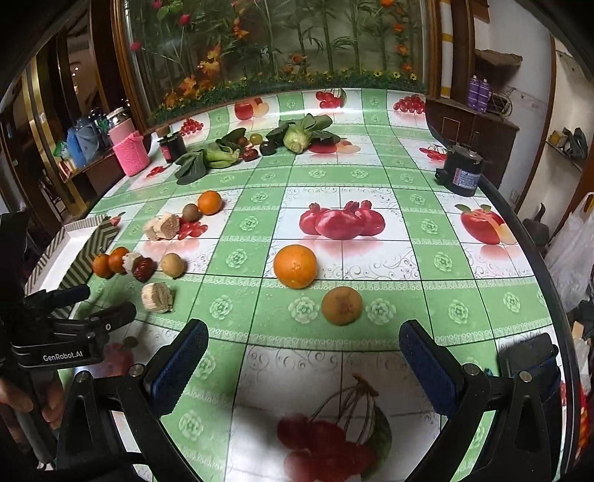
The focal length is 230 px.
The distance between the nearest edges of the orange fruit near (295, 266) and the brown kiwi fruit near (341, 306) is 16 mm.
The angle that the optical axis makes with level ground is 45 degrees.
